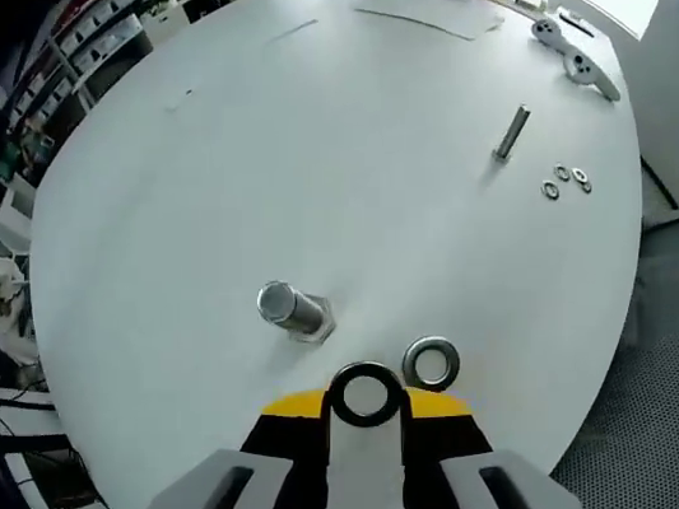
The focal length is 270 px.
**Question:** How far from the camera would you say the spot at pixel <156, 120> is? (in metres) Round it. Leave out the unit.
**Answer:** 0.30

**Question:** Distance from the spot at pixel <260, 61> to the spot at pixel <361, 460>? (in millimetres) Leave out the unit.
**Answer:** 461

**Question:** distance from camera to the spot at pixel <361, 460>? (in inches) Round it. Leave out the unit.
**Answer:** 5

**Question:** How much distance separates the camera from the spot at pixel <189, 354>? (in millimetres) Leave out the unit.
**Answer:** 175

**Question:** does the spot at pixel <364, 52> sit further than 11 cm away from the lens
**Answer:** yes

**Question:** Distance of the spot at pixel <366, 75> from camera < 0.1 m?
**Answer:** no

